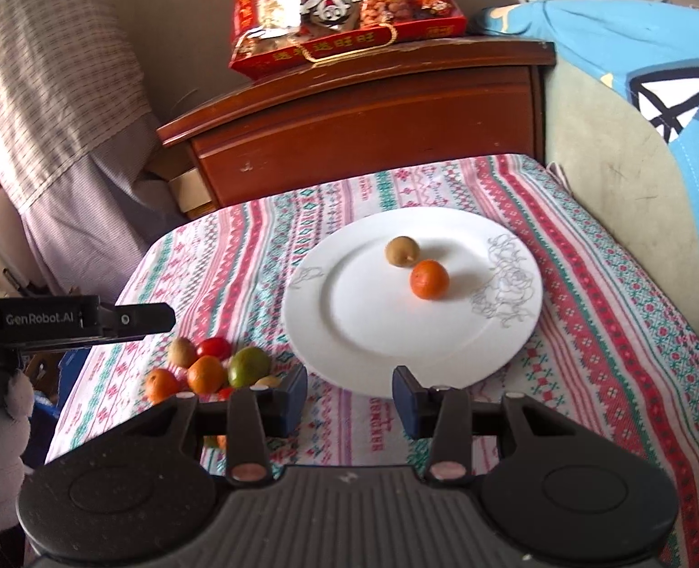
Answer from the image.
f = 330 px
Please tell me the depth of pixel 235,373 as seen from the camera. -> Its depth is about 0.227m.
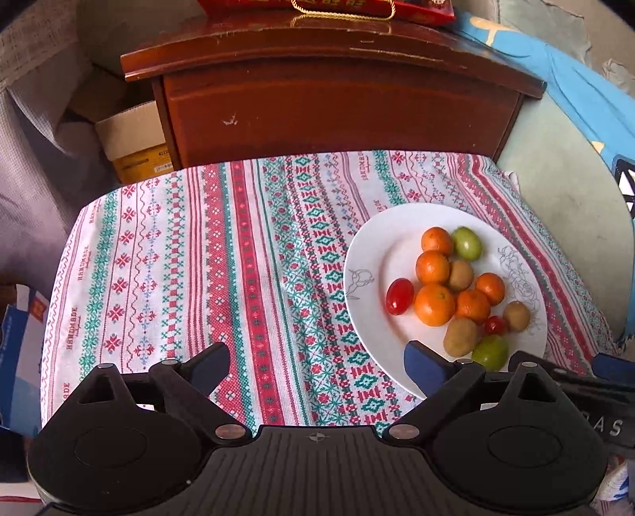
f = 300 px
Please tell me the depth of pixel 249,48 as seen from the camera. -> Its depth is about 0.192m.
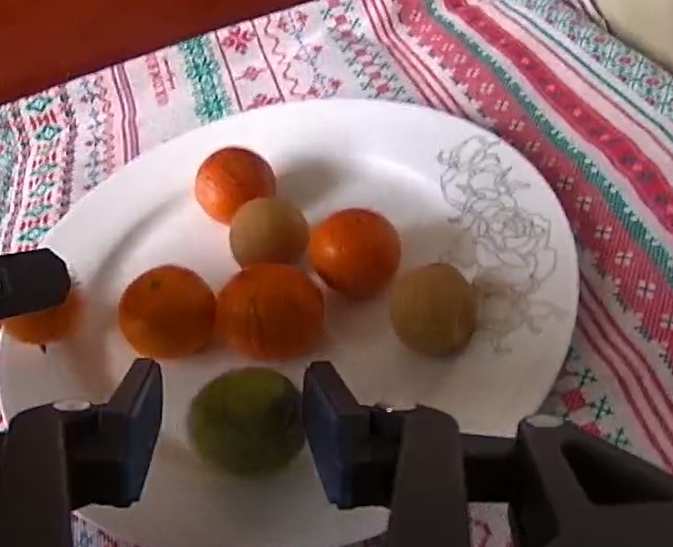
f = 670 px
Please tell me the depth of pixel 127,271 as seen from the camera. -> Its depth is about 0.257m.
